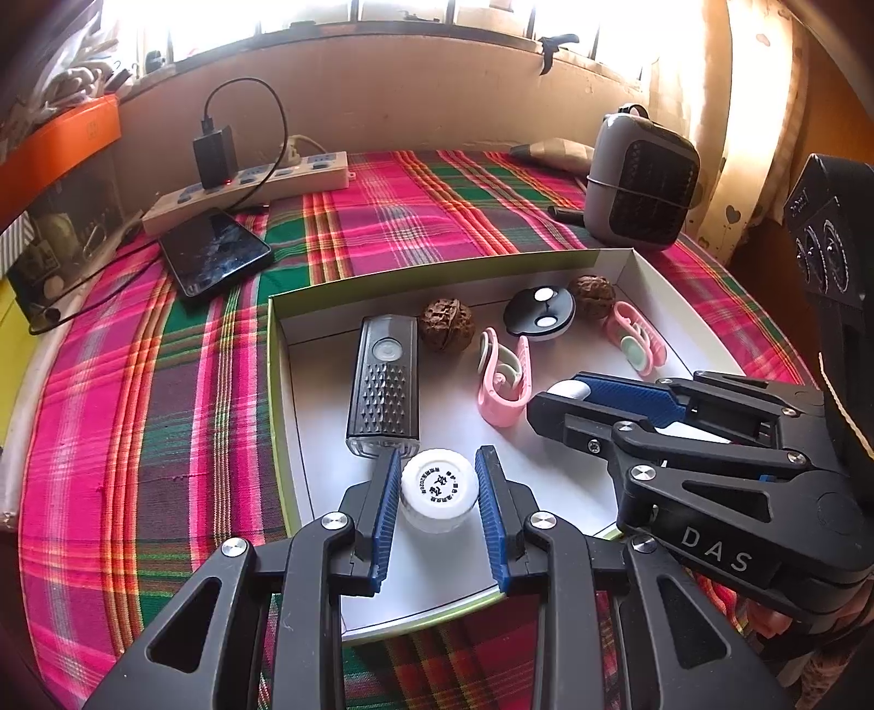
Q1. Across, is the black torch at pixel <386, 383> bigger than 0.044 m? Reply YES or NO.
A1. NO

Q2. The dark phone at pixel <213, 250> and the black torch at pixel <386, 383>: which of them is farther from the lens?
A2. the dark phone

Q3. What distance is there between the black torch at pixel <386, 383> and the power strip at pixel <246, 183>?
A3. approximately 0.312 m

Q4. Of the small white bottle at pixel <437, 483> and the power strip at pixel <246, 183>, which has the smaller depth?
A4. the small white bottle

